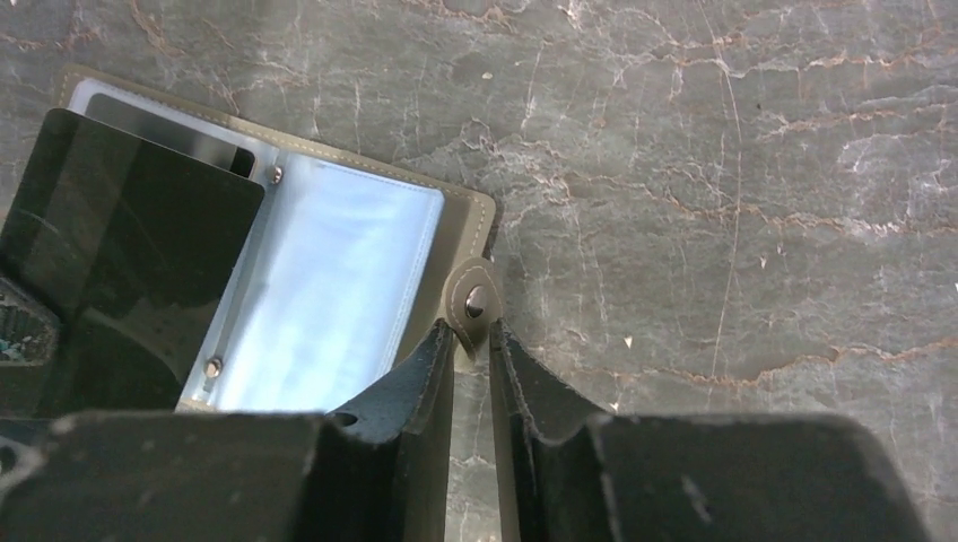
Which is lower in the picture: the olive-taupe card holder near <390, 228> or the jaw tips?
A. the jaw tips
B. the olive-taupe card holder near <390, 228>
A
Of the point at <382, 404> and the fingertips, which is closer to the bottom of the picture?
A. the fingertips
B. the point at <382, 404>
B
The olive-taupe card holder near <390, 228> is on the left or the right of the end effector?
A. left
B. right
A
